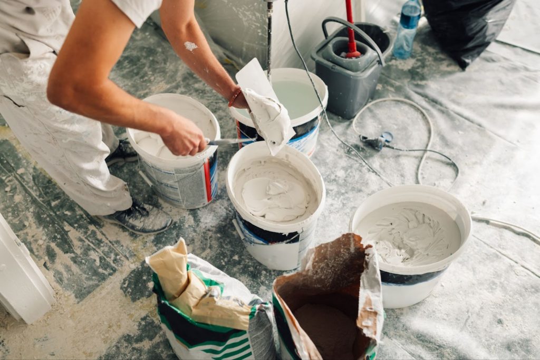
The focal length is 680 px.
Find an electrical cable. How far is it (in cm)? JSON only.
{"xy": [399, 149], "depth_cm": 245.7}
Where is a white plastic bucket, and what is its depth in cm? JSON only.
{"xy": [269, 232], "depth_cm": 196.3}
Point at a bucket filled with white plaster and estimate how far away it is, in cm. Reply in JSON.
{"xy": [275, 203], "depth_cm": 208.0}
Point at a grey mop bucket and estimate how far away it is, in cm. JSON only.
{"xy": [351, 71], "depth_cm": 239.8}
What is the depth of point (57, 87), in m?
1.511
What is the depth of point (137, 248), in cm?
218.9
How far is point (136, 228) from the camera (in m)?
2.199
